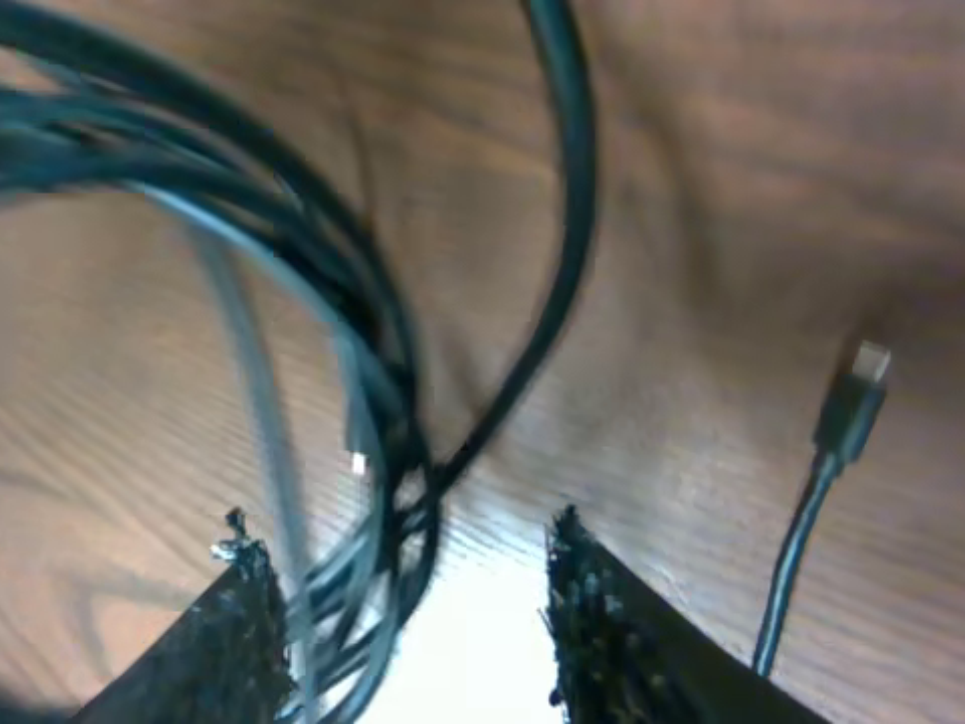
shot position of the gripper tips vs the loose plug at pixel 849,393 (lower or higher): lower
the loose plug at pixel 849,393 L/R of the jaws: right
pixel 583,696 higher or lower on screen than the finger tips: lower
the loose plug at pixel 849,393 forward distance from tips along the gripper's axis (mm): 77
